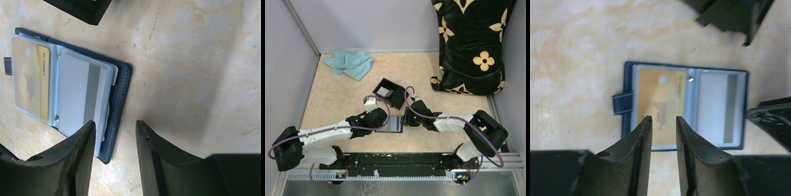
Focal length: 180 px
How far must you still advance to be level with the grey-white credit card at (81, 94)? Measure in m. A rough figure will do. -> 0.03 metres
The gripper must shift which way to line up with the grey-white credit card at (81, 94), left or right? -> Left
